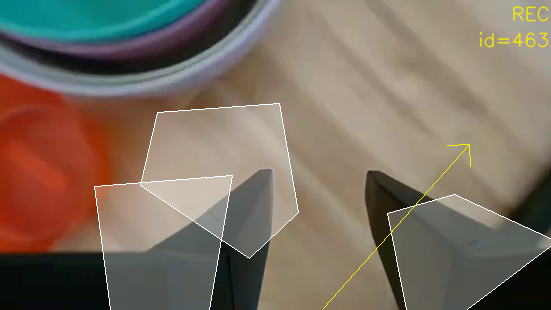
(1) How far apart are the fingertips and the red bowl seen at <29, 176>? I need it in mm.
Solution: approximately 238 mm
